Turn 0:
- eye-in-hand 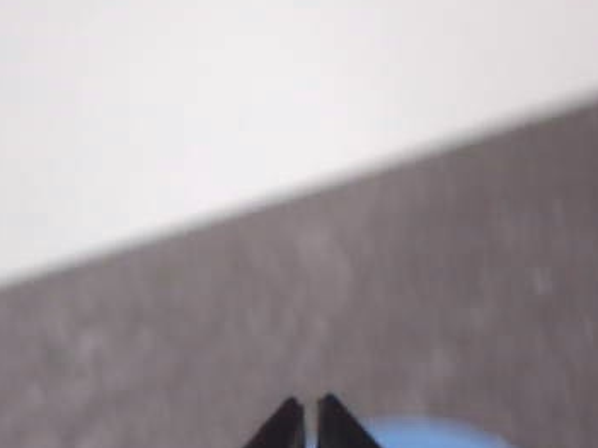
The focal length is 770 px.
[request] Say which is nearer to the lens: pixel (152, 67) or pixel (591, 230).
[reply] pixel (591, 230)
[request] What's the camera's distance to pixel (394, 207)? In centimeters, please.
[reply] Roughly 69 centimetres from the viewpoint.
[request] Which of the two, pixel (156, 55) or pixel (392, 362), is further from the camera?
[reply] Pixel (156, 55).
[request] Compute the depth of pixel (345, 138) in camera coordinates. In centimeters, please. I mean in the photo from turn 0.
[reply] Its depth is about 78 centimetres.
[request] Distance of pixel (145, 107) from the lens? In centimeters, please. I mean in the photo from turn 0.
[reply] Roughly 81 centimetres from the viewpoint.
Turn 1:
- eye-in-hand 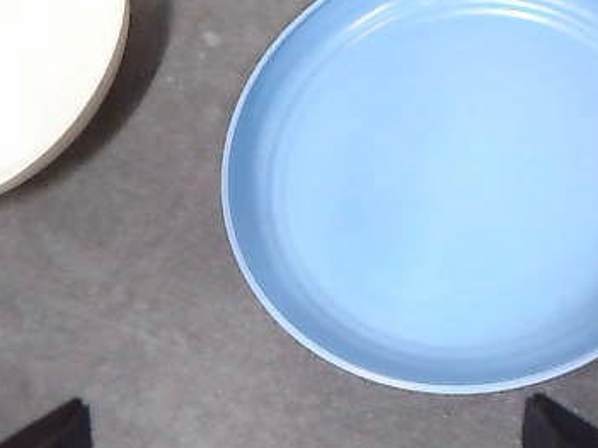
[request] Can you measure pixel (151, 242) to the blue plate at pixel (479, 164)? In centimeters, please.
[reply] Somewhere around 16 centimetres.
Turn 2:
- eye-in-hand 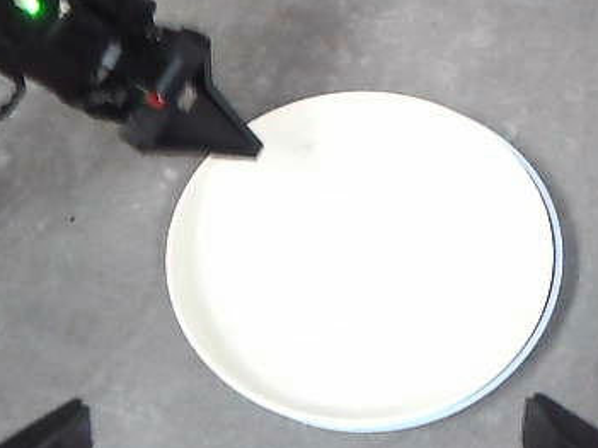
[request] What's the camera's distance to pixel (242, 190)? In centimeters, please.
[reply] Close to 46 centimetres.
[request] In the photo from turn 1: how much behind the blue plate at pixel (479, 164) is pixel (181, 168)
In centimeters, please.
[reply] Just about 5 centimetres.
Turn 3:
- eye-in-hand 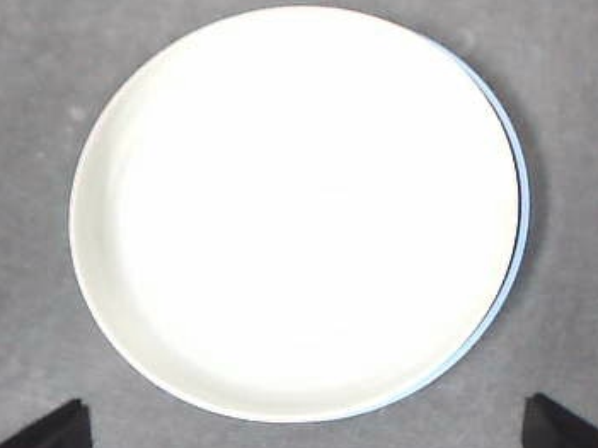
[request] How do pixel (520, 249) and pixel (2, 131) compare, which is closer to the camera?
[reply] Pixel (520, 249), by the look of it.
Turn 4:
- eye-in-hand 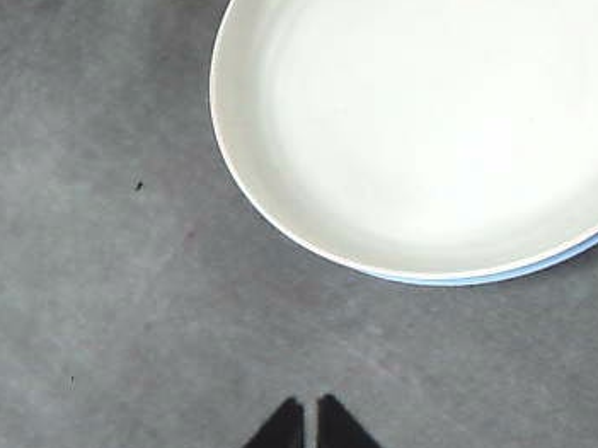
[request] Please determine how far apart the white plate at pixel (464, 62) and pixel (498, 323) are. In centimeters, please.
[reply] Somewhere around 12 centimetres.
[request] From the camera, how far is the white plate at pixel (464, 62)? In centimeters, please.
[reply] 34 centimetres or so.
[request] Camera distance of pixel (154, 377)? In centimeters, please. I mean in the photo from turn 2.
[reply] About 42 centimetres from the camera.
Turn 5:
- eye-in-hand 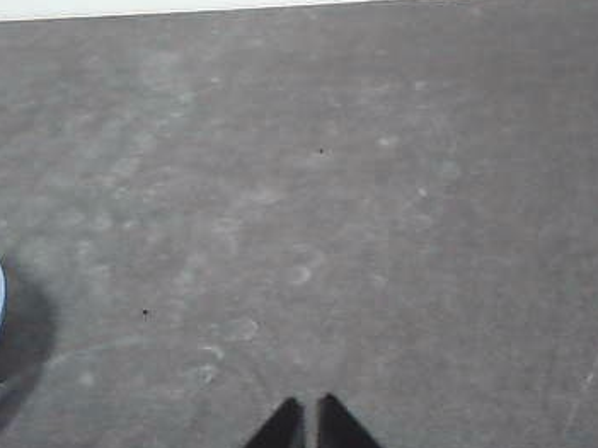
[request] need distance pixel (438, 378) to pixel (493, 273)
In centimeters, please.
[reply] Around 7 centimetres.
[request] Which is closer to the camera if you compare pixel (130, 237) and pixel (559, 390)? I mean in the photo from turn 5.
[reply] Pixel (559, 390), it seems.
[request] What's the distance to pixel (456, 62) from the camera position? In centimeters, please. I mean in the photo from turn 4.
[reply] That's 35 centimetres.
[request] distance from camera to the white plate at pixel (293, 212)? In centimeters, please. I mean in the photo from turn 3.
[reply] 37 centimetres from the camera.
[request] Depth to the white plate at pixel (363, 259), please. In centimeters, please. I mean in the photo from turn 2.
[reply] I'd say 43 centimetres.
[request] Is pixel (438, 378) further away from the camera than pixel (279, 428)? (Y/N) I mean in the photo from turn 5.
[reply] Y
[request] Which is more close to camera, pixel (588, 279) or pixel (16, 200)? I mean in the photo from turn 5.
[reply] Pixel (588, 279) is closest.
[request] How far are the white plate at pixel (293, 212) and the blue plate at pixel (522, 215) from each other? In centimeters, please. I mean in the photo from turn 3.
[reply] Estimated: 11 centimetres.
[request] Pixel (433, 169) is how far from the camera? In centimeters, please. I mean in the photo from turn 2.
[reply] It's roughly 45 centimetres from the lens.
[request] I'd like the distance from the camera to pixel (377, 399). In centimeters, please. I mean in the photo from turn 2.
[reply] Looks like 38 centimetres.
